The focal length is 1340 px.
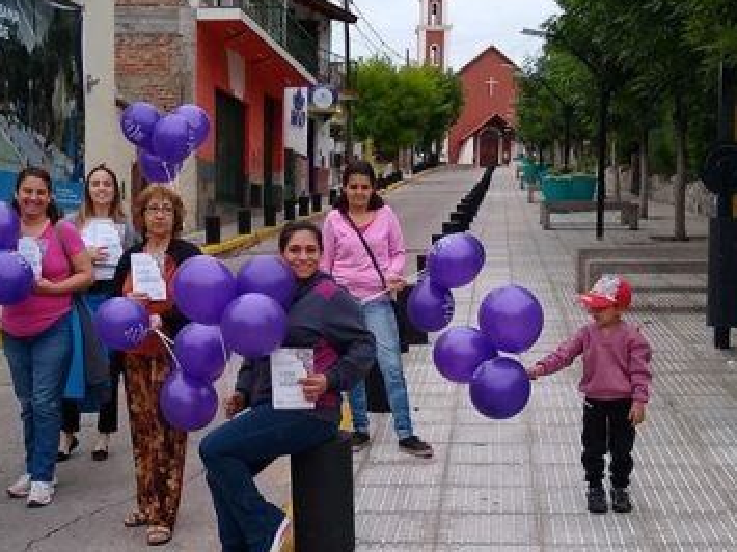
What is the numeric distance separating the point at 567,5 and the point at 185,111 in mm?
14864

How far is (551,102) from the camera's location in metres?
47.6

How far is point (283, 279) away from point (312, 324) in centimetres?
22

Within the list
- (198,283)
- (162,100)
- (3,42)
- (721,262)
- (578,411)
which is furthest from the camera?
(162,100)

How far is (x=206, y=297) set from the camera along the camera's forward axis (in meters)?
5.41

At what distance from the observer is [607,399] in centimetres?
631

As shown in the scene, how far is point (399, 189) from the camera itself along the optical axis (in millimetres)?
57107

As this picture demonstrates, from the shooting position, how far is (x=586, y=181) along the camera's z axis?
3212 centimetres

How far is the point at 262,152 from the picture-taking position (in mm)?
35787

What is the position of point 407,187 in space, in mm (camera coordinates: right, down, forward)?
(1746, -3931, 59879)

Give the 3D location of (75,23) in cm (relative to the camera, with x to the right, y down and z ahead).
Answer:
(-421, -363, 1920)

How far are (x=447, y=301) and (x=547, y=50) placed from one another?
31.1 meters

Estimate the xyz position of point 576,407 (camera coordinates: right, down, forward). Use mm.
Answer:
(1428, 909, 9254)

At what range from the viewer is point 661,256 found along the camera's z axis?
1480cm

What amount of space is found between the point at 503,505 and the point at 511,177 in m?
72.8

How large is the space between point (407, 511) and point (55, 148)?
13078mm

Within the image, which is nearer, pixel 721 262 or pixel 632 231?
pixel 721 262

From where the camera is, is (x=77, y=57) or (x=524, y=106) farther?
(x=524, y=106)

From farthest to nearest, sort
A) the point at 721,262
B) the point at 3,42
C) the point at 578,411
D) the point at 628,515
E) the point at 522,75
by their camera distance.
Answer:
the point at 522,75 > the point at 3,42 > the point at 721,262 > the point at 578,411 > the point at 628,515

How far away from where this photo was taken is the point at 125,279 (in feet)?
21.0

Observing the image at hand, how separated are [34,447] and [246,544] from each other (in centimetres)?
192

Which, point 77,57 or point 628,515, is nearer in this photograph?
point 628,515

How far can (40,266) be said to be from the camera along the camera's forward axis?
271 inches
